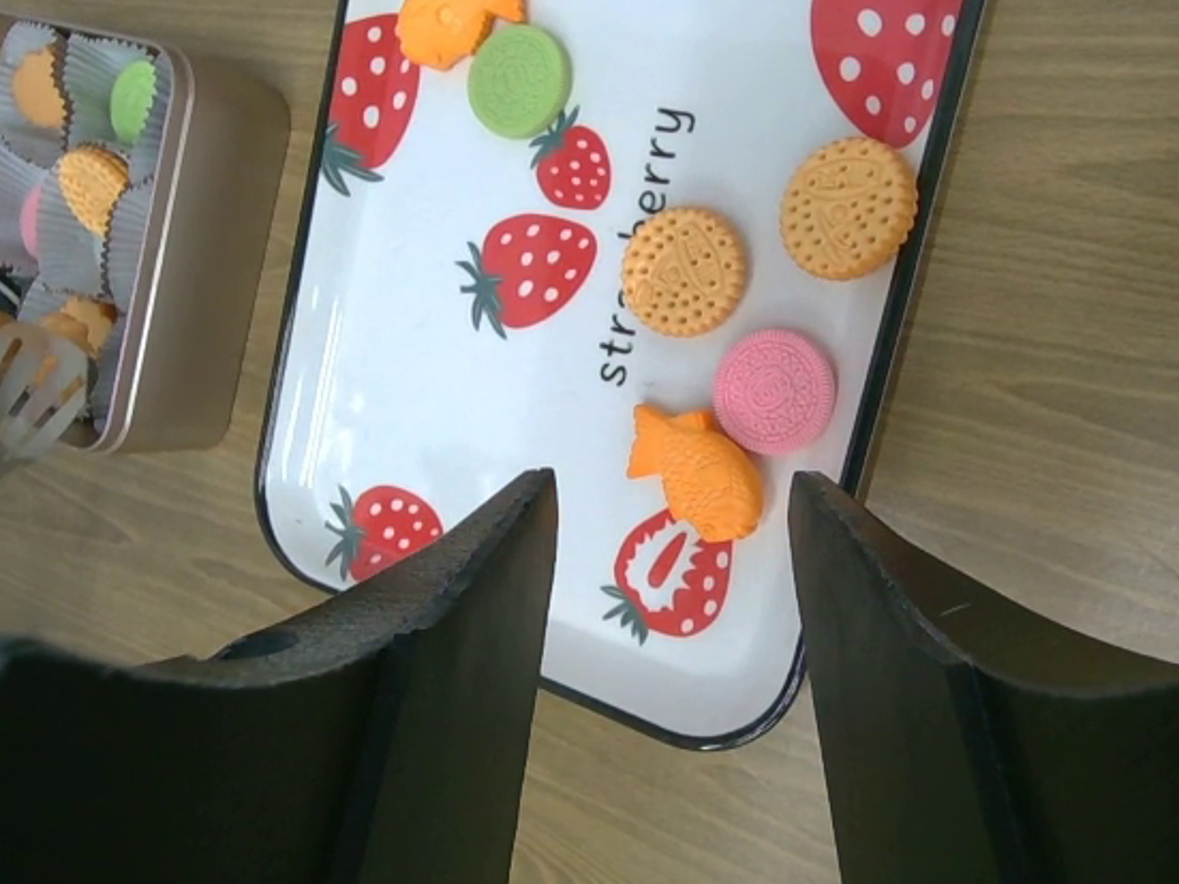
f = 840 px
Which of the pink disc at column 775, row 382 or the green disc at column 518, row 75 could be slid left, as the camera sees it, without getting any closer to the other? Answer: The green disc.
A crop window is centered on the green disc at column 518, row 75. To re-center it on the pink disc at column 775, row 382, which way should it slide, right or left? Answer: Right.
